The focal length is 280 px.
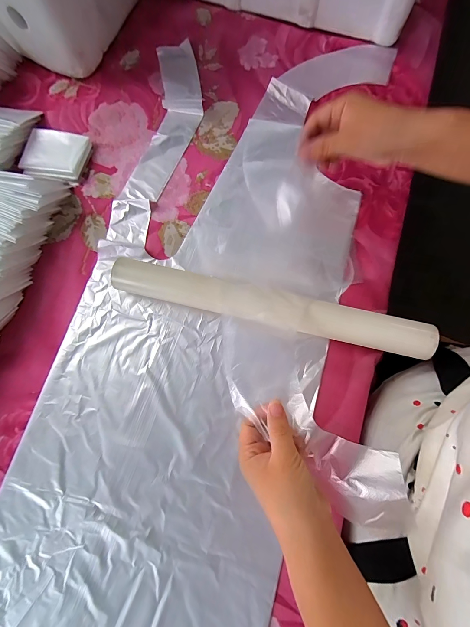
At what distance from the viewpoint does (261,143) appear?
1.258ft

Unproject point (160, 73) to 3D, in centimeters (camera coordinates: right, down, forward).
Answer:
(-11.0, -35.2, 41.6)

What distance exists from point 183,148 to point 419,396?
1.414 ft

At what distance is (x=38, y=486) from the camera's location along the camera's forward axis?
304mm

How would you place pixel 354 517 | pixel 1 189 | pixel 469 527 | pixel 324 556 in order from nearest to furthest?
1. pixel 469 527
2. pixel 324 556
3. pixel 354 517
4. pixel 1 189

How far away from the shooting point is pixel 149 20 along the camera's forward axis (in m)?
0.436

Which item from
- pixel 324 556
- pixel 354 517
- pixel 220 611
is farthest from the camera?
pixel 220 611

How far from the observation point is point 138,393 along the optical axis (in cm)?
32.6

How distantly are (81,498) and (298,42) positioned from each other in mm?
665

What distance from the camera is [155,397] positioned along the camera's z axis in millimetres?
324

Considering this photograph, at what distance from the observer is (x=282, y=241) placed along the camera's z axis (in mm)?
349

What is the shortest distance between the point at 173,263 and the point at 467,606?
366 mm

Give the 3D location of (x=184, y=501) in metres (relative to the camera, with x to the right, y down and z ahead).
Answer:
(-0.053, 0.198, 0.300)

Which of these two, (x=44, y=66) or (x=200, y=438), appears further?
(x=44, y=66)

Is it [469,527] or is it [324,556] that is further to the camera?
[324,556]

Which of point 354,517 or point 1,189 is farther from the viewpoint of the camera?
point 1,189

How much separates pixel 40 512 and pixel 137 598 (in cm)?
13.1

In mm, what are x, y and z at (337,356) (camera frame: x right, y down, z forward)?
(119, 50, 329)

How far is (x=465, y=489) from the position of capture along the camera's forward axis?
183 mm

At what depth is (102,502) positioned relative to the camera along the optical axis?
0.300 metres

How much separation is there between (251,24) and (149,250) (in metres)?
0.388

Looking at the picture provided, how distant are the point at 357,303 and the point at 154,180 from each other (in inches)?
12.24

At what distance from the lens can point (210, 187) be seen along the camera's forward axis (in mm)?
381
